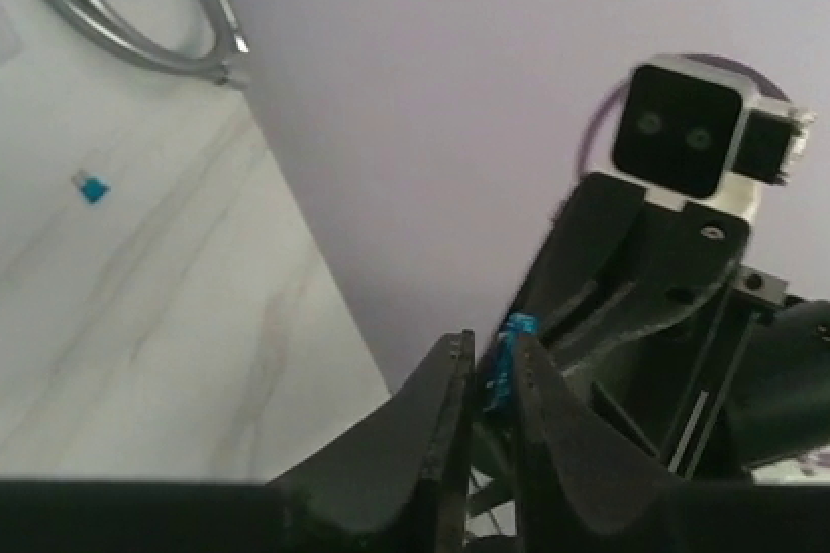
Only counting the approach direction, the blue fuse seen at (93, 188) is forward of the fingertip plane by 26.1 centimetres.
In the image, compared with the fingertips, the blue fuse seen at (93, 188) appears higher.
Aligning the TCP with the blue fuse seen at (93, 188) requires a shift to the left.
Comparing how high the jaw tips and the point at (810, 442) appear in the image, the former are higher.
